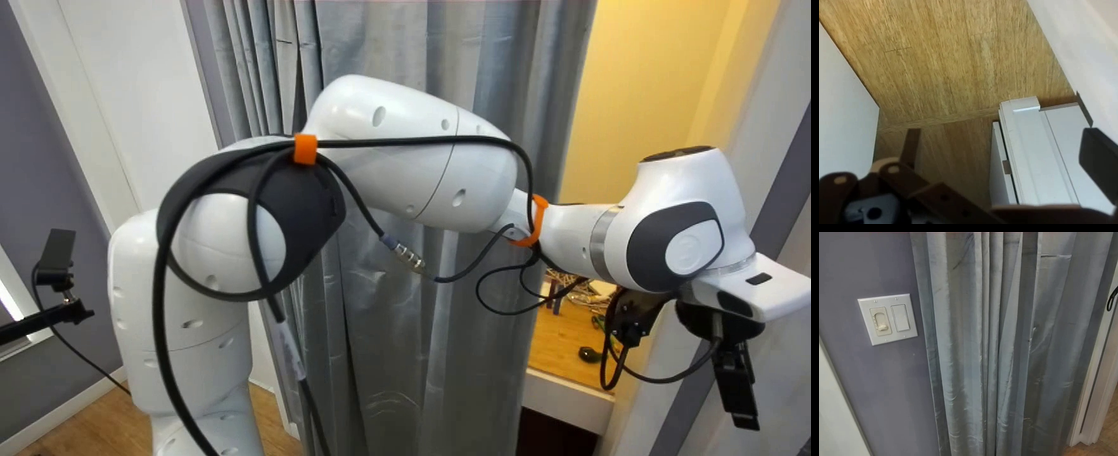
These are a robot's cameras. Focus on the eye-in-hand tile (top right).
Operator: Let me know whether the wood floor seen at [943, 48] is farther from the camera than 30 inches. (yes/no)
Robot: Yes
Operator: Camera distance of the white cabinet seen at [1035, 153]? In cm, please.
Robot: Roughly 160.2 centimetres from the viewpoint.
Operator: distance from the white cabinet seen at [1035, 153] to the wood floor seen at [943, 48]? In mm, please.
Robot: Roughly 724 millimetres.
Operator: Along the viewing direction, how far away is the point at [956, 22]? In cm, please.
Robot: Roughly 139.3 centimetres from the viewpoint.
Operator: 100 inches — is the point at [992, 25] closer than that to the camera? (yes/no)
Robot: Yes
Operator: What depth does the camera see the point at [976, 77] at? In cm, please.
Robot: 168.5 centimetres or so.
